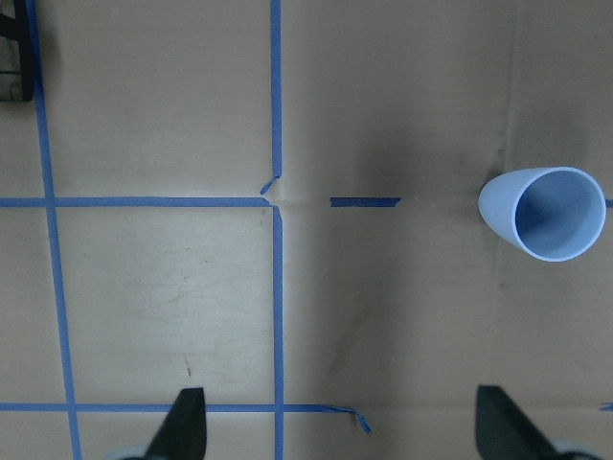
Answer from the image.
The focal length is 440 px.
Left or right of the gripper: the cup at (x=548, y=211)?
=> right
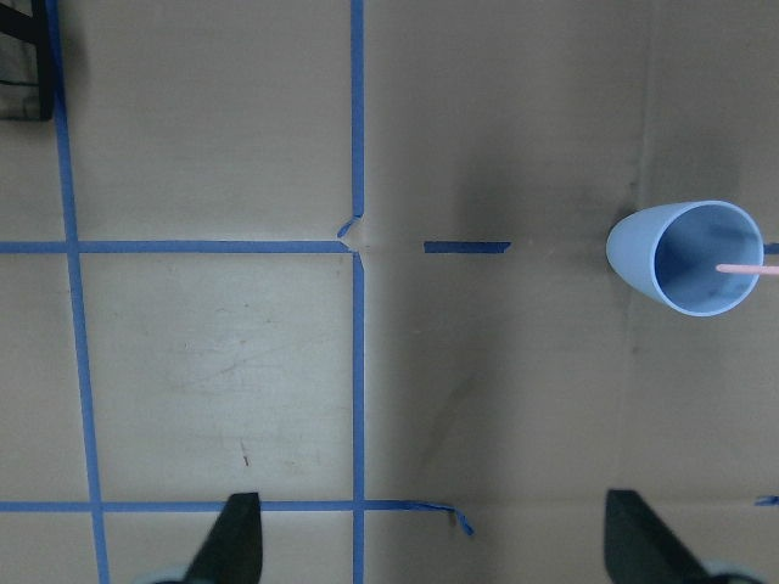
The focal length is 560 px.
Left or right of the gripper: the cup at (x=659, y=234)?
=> right
